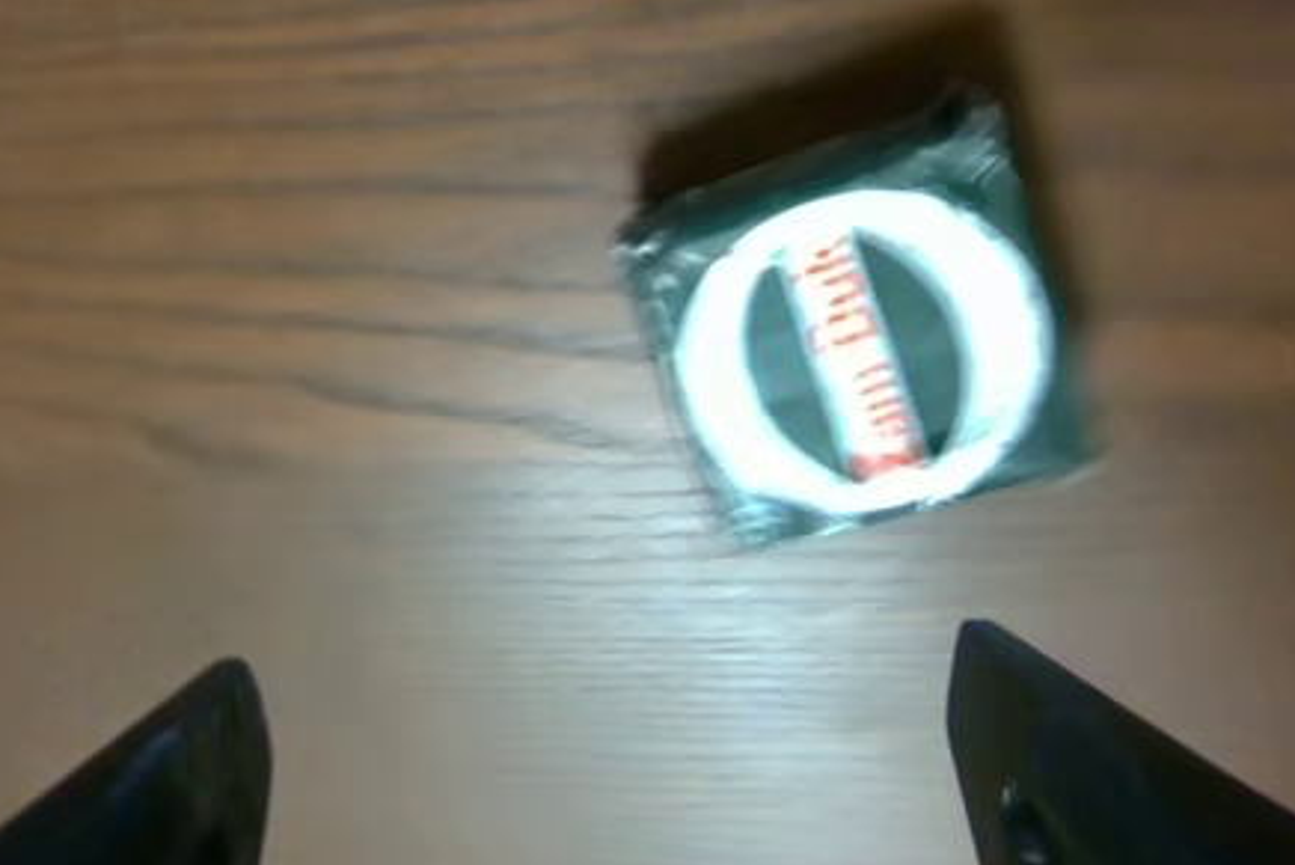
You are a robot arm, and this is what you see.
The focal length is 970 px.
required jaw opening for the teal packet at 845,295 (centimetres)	6.3
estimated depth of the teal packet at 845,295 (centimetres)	15.8
